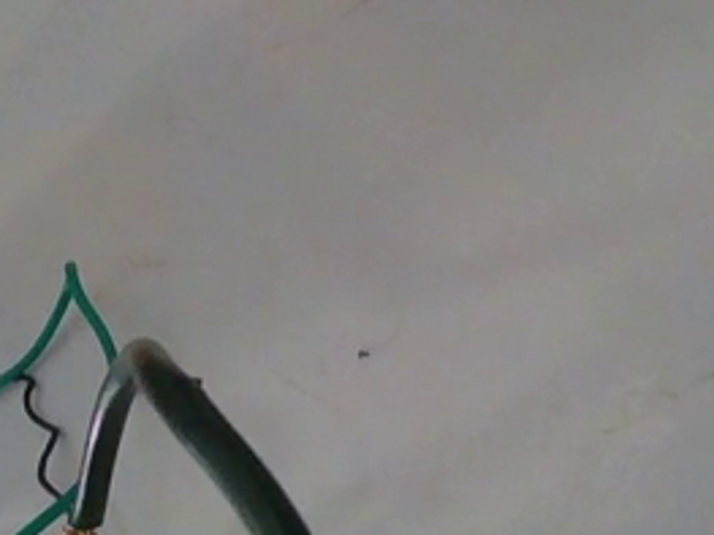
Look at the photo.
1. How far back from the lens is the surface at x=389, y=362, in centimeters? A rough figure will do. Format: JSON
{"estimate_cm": 22}
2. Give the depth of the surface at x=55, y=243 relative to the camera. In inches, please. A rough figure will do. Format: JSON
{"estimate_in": 13}
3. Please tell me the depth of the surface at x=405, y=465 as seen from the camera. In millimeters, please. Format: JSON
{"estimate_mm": 204}
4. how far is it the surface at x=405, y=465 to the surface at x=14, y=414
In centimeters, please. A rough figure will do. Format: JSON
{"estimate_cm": 14}
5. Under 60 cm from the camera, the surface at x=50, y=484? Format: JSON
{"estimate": true}
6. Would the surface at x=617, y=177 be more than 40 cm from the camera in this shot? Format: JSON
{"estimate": false}
